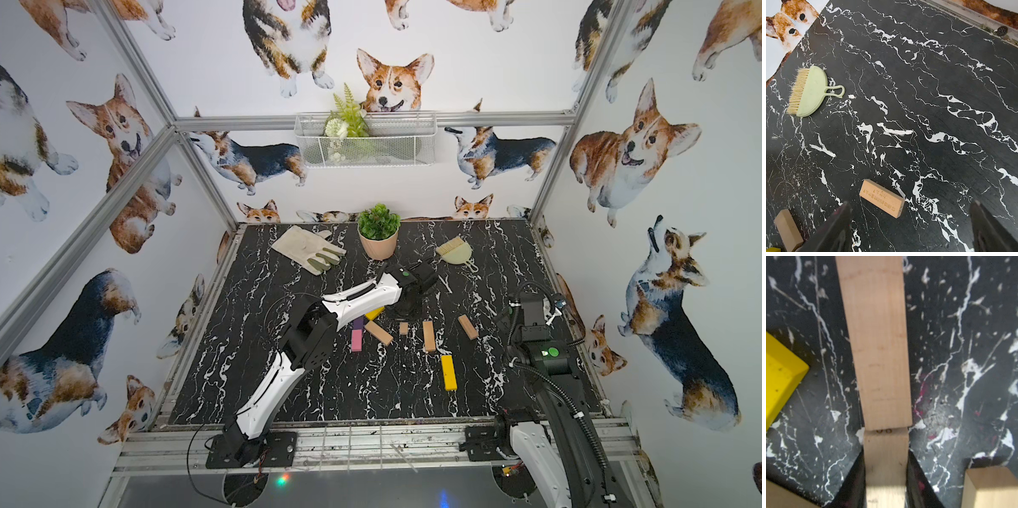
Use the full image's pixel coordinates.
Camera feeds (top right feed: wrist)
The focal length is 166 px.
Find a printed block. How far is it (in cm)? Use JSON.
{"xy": [882, 198], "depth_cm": 26.1}
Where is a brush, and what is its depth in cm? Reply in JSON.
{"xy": [810, 91], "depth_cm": 38.8}
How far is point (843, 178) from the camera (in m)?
0.314
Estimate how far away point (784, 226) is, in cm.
32.0
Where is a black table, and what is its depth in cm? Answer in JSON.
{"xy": [990, 94], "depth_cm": 25.1}
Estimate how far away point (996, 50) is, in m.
0.262
